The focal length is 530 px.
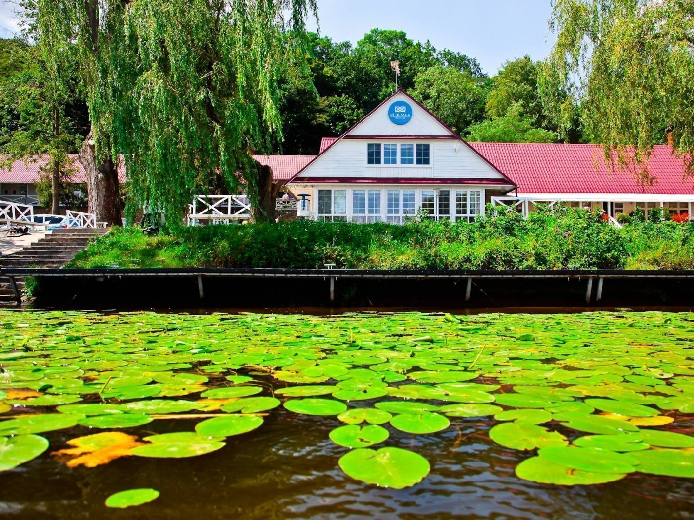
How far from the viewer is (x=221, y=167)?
14106 millimetres

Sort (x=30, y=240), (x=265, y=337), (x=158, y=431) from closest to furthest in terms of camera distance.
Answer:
1. (x=158, y=431)
2. (x=265, y=337)
3. (x=30, y=240)

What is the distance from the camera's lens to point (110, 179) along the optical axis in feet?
61.8

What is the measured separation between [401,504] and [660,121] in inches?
683

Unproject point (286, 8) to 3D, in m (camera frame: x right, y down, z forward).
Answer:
(-1.65, -6.89, 14.65)

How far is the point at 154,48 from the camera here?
12.6 meters

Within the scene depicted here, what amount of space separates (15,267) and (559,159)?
26.2m

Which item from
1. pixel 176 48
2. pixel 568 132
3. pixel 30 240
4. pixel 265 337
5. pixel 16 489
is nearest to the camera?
pixel 16 489

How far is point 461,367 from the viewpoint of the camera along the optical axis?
4075mm

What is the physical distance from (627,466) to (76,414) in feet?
8.67

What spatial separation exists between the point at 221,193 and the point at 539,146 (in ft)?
58.8

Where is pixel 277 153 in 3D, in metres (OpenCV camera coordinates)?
(-5.02, -7.73, 38.94)

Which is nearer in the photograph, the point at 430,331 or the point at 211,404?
the point at 211,404

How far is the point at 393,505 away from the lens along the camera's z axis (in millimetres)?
1963

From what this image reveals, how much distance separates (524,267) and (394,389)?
33.3ft

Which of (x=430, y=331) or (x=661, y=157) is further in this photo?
(x=661, y=157)

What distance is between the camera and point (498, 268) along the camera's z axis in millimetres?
12923

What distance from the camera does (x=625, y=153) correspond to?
17.3 metres

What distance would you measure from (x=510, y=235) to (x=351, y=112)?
33836mm

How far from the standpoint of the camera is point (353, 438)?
8.14 ft

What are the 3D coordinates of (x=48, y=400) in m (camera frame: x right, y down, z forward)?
(-1.71, 0.81, 3.10)

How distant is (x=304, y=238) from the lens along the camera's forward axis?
13.5 m
